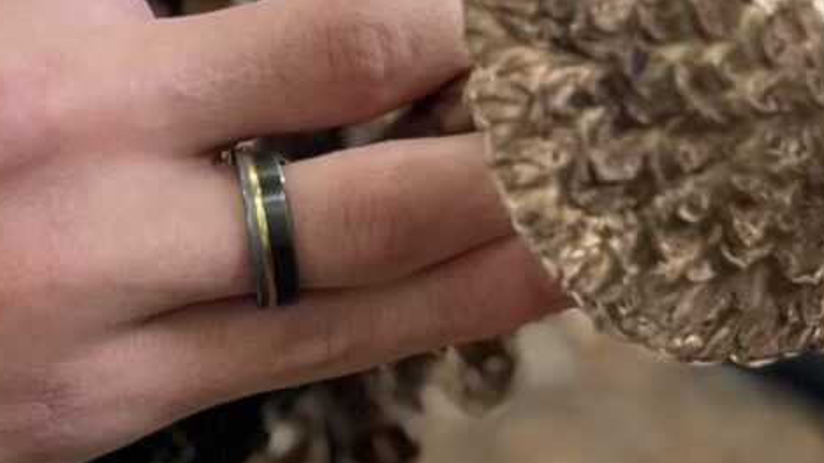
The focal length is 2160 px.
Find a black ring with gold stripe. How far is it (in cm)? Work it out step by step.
Pixel: (268, 226)
Edge pixels: (254, 139), (282, 305)
Span in the image = √((282 − 254)² + (305 − 139)²) = 168 px
Actual span ≈ 2.1 cm
Distance = focal length × actual span ÷ span in the image = 2160 × 2.1 ÷ 168 = 27.0 cm
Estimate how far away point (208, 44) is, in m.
0.27
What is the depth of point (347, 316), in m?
0.28
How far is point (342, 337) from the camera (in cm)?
28.6
